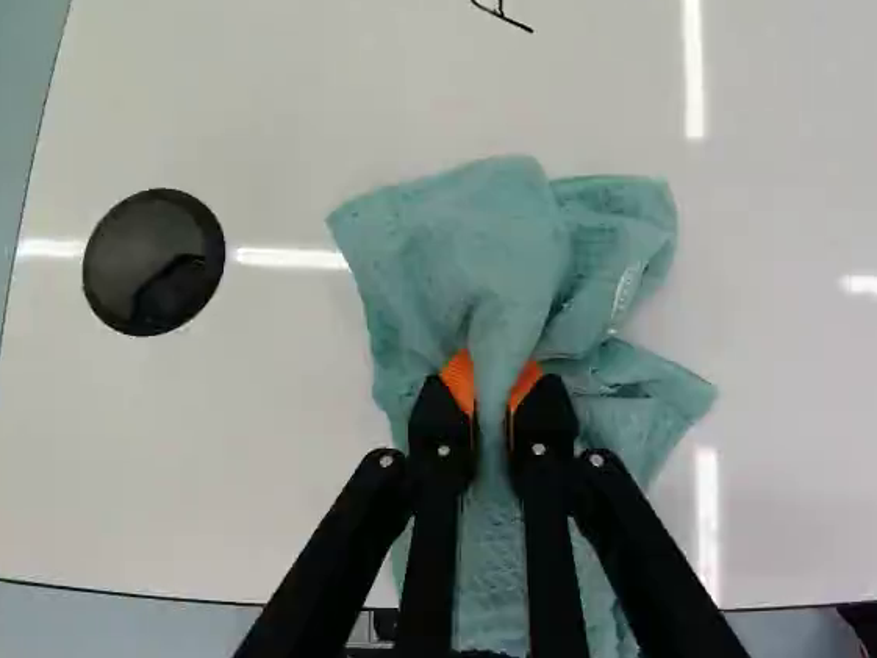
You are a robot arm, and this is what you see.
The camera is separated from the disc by 22.1 centimeters.
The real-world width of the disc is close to 9.0 centimeters.
